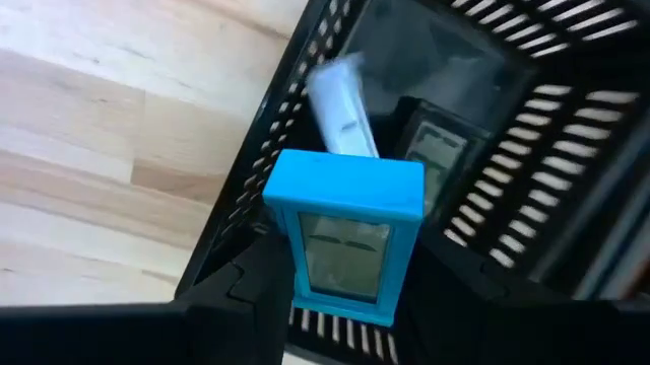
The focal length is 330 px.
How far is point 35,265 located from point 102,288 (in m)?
0.034

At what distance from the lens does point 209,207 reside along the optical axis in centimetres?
16.5

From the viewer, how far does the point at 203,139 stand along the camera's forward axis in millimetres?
153

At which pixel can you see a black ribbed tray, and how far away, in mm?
[508, 91], 151 mm

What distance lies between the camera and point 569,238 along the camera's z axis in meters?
0.115

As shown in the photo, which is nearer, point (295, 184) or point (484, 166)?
point (295, 184)

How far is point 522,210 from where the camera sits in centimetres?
13.2

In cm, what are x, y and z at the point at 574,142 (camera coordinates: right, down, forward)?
(9.3, -1.4, 12.2)

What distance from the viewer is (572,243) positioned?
11.5cm

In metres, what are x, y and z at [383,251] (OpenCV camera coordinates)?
(0.016, 0.018, 0.086)

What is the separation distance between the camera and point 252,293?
0.204 ft

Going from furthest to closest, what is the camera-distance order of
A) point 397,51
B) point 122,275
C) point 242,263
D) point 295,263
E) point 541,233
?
point 122,275 > point 397,51 > point 541,233 > point 295,263 > point 242,263

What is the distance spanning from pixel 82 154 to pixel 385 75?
0.473 ft

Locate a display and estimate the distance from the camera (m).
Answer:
(438, 152), 0.154 m

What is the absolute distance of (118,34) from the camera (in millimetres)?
142

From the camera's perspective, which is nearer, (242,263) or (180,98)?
(242,263)

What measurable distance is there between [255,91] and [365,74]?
4.9cm

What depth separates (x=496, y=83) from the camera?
149 millimetres

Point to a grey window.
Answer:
[345, 238]

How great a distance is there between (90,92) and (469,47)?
0.554ft
